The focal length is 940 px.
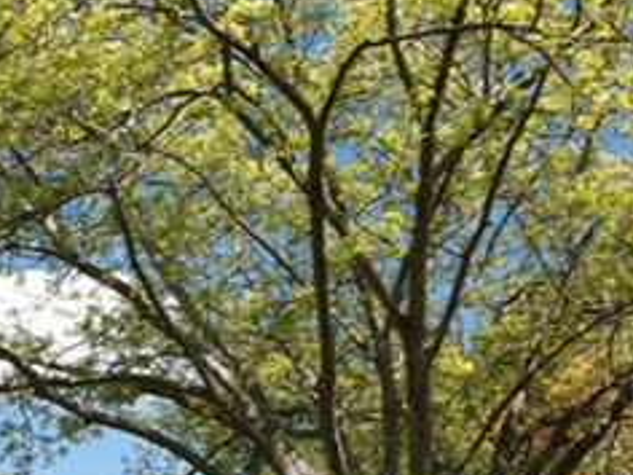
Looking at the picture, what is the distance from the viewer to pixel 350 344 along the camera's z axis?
1179 cm

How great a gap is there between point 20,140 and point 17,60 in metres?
1.14

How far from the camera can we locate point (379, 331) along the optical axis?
1049 cm

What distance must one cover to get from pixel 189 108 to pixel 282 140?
4.43 feet

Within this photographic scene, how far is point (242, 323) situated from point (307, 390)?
4.05 feet

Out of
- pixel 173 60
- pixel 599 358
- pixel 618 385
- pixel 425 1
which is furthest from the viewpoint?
pixel 599 358

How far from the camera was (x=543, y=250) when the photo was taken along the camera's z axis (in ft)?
38.1

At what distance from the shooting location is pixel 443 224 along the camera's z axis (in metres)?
11.3

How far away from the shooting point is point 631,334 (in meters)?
11.8

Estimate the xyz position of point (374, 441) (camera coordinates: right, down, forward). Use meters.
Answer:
(0.78, 2.87, 13.28)

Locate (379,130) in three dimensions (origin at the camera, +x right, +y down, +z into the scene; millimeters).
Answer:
(647, -1144, 10237)

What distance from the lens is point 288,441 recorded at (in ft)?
34.5

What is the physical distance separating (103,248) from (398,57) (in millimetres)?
3801

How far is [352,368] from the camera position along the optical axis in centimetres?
1185

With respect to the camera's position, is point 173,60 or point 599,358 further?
point 599,358

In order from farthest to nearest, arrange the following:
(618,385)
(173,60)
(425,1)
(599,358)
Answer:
1. (599,358)
2. (618,385)
3. (425,1)
4. (173,60)

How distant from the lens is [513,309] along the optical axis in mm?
11744

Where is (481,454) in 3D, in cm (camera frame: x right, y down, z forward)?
(285, 383, 1683)

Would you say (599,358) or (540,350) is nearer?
(540,350)

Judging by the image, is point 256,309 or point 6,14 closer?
point 6,14

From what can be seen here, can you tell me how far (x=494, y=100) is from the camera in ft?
27.7

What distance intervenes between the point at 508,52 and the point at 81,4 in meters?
5.68

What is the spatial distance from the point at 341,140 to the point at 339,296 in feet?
6.26
